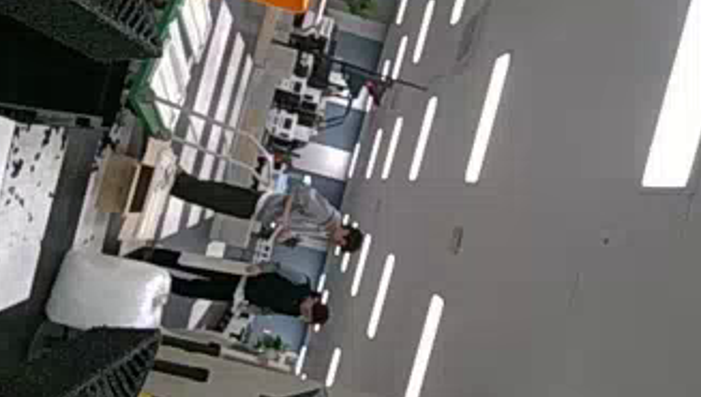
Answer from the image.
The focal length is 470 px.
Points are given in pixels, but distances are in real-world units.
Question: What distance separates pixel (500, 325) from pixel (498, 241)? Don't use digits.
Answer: Sixty-nine centimetres

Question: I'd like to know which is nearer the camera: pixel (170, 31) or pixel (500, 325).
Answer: Pixel (170, 31)

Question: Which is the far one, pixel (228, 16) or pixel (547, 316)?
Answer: Pixel (228, 16)

